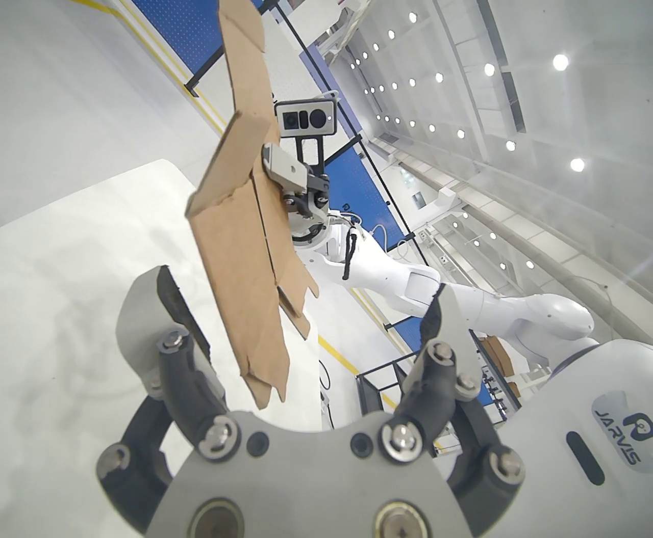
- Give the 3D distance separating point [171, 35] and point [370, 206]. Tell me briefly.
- My estimate is 2.65 metres.
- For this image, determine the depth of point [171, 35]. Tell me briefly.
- The depth is 2.15 metres.
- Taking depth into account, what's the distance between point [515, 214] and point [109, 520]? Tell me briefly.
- Looks like 5.93 metres.
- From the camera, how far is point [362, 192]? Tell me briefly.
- The camera is 2.85 metres from point [362, 192].
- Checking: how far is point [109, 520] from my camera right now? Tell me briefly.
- 0.18 metres or so.
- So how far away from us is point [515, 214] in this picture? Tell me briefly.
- Around 4.39 metres.
